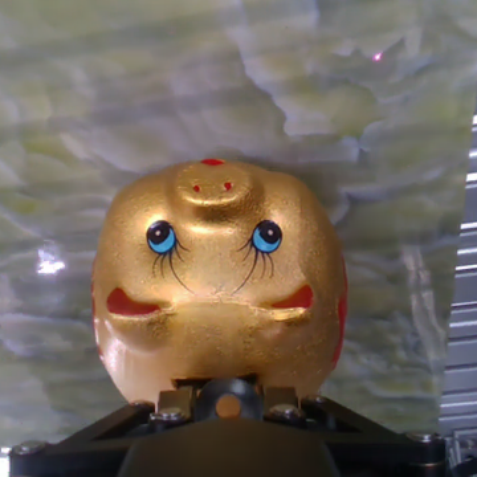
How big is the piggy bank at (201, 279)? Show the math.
Real span ≈ 11.7 cm
Edges: (93, 283), (344, 274)
Span in pixels = √((344 - 93)² + (283 - 274)²) = 251 px
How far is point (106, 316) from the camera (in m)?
0.250
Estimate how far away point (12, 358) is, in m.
0.462
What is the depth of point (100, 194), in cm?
34.0
